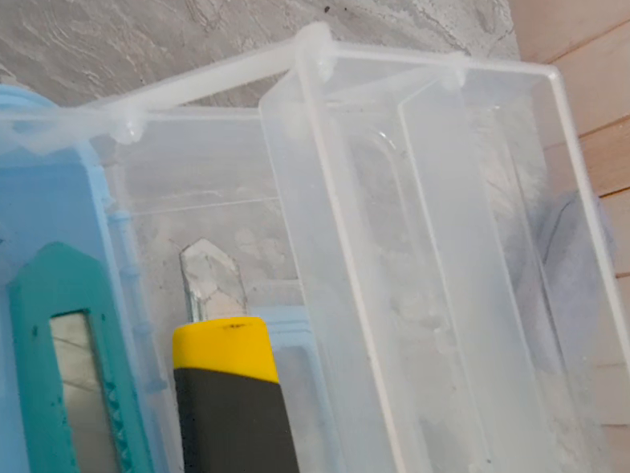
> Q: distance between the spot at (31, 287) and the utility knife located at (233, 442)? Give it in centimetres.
Approximately 6.2 centimetres
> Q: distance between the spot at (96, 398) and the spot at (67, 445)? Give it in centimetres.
Approximately 1.2 centimetres
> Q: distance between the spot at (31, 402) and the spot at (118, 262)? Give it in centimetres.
Approximately 4.5 centimetres
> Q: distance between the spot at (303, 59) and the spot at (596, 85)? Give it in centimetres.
Approximately 48.7 centimetres
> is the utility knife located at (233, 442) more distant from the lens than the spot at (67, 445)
Yes
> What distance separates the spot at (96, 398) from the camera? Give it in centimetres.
Approximately 11.9 centimetres
